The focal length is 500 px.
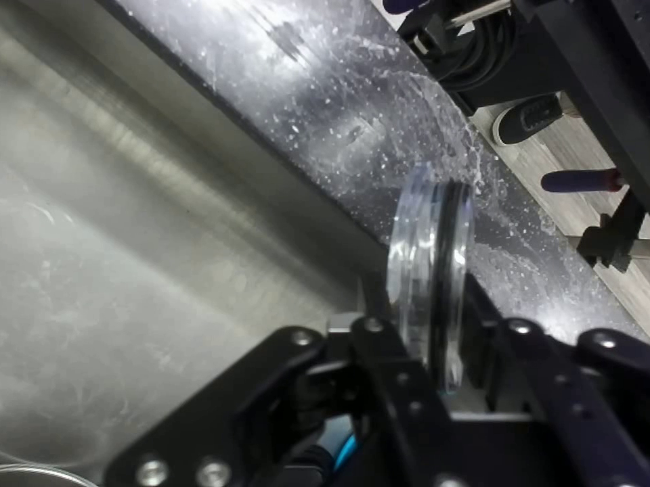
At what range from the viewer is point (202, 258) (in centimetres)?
34.2

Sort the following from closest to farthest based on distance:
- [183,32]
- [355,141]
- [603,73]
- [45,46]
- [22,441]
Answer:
[183,32]
[355,141]
[45,46]
[22,441]
[603,73]

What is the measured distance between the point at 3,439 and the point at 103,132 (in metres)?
0.20

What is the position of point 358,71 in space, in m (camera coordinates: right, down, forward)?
(0.016, -0.082, 0.237)

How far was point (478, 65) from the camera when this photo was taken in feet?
1.29

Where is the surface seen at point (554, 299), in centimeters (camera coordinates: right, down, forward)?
(14.7, 3.6, 31.7)

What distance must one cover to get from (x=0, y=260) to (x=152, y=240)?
0.275 ft

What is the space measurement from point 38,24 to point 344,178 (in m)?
0.18

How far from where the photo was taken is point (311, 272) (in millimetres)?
373

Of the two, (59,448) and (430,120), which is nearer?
(430,120)

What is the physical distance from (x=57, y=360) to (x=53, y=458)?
67 millimetres

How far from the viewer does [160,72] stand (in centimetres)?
22.2

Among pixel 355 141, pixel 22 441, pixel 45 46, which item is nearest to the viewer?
pixel 355 141

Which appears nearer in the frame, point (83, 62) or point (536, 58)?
point (83, 62)

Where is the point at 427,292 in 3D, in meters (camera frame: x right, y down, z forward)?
(0.031, 0.015, 0.151)

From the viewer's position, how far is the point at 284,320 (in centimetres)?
38.0

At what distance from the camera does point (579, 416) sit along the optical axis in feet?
0.28

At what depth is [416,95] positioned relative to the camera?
25.3 centimetres

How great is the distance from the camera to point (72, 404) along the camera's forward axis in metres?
0.32

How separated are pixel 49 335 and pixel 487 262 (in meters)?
0.27

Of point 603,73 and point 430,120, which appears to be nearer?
point 430,120

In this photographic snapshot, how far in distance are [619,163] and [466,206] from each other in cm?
28.3

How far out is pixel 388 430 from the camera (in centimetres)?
8.5
